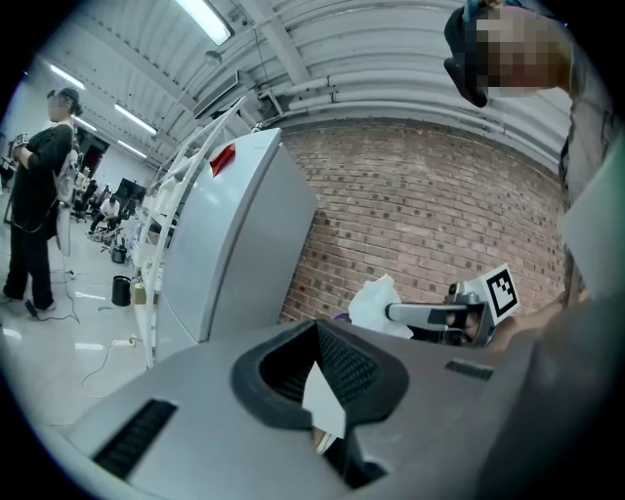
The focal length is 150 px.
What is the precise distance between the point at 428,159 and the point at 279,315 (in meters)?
1.522

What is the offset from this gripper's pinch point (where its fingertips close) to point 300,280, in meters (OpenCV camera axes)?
(-0.098, 0.150, 0.835)

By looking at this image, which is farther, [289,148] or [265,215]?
[289,148]

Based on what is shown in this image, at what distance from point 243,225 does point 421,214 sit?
0.939m

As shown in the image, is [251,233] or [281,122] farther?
[281,122]

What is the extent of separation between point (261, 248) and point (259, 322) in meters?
0.398

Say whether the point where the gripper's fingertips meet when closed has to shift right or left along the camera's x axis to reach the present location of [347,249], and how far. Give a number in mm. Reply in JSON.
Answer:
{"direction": "right", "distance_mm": 193}

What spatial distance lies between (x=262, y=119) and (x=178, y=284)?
6.537ft

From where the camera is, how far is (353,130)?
1088 mm

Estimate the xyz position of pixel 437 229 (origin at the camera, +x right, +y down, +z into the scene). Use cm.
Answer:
(71.4, -11.5, 70.8)

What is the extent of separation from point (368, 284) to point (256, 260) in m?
0.481

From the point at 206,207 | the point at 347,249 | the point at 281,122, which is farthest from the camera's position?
the point at 281,122

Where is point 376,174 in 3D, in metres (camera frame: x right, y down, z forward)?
(0.434, -0.526, 0.917)

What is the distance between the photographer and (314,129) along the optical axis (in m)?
1.263

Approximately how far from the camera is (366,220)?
2.874 feet

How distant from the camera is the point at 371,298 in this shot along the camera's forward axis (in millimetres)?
212

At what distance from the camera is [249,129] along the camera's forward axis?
0.872 metres

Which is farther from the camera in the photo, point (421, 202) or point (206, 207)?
point (421, 202)

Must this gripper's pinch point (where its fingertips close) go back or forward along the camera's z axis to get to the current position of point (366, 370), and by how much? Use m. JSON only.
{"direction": "back", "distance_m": 0.058}

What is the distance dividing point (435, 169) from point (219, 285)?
1.380 metres

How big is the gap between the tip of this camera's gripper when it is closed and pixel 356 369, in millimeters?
54

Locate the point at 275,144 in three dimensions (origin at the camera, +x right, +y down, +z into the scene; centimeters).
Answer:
(-14.6, -40.3, 48.2)

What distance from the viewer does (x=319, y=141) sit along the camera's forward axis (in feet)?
3.900

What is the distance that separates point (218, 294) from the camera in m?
0.448

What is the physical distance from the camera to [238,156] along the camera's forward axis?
504mm

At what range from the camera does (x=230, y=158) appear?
1.713 ft

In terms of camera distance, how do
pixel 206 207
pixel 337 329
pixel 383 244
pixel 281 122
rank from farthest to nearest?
pixel 281 122 > pixel 383 244 > pixel 206 207 > pixel 337 329
